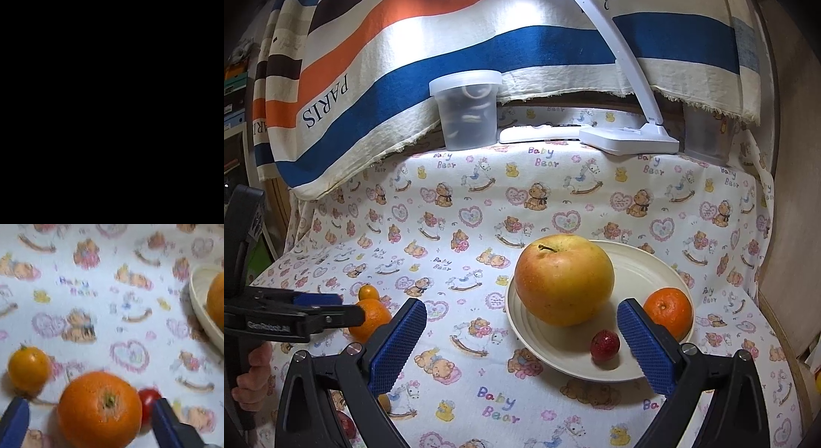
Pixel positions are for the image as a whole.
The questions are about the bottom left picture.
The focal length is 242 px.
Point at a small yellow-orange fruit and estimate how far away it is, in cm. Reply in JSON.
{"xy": [28, 368], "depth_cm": 14.2}
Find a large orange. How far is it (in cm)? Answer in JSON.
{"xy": [99, 414], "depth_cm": 11.8}
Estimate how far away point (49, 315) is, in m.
0.20
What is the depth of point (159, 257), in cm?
28.1
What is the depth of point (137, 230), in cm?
24.9
